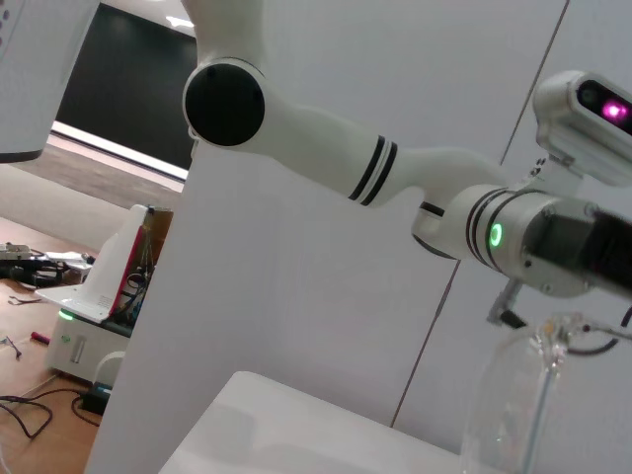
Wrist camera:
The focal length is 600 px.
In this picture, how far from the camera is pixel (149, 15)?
Close to 349.4 cm.
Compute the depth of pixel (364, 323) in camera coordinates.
It's roughly 75.2 cm from the lens.
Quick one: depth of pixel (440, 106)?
Around 70.4 cm.
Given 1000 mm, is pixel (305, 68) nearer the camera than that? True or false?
True
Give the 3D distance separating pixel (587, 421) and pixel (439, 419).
The distance is about 17.8 cm.
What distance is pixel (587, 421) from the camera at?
74.0 cm, roughly.
